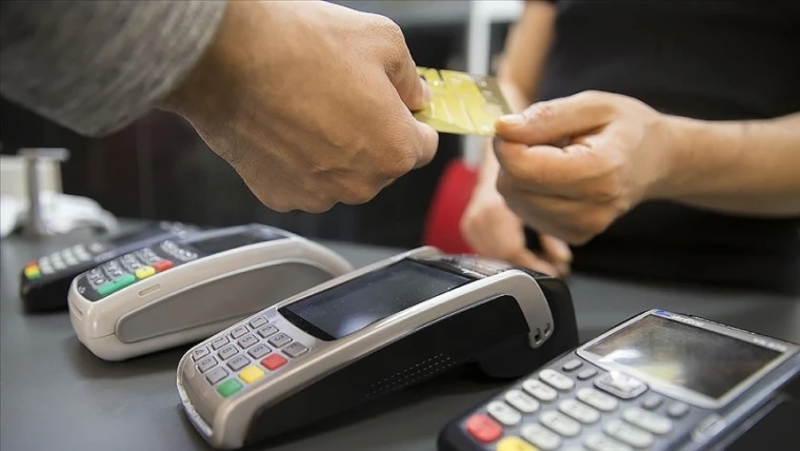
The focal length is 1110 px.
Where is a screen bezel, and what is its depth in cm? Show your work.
Pixel: (683, 390)
Edge pixels: (578, 354), (793, 354)
Span in the image = 793 − 578 = 215 px
Physical span ≈ 8.6 cm
Distance from the camera = focal length × physical span ÷ span in the image = 1110 × 8.6 ÷ 215 = 44.4 cm
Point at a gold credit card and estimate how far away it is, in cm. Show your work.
Pixel: (462, 102)
Edge pixels: (417, 71), (510, 113)
Span in the image = √((510 − 417)² + (113 − 71)²) = 102 px
Physical span ≈ 5.5 cm
Distance from the camera = focal length × physical span ÷ span in the image = 1110 × 5.5 ÷ 102 = 59.9 cm
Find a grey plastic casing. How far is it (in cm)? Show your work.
Pixel: (199, 297)
Edge pixels: (77, 335), (336, 253)
Span in the image = √((336 − 77)² + (335 − 253)²) = 272 px
Physical span ≈ 14.3 cm
Distance from the camera = focal length × physical span ÷ span in the image = 1110 × 14.3 ÷ 272 = 58.4 cm
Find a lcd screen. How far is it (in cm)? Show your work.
Pixel: (683, 355)
Edge pixels: (588, 347), (767, 364)
Span in the image = √((767 − 588)² + (364 − 347)²) = 180 px
Physical span ≈ 7.5 cm
Distance from the camera = focal length × physical span ÷ span in the image = 1110 × 7.5 ÷ 180 = 46.2 cm
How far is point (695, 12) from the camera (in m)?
0.774
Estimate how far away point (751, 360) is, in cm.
45.3
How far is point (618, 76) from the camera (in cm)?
78.9
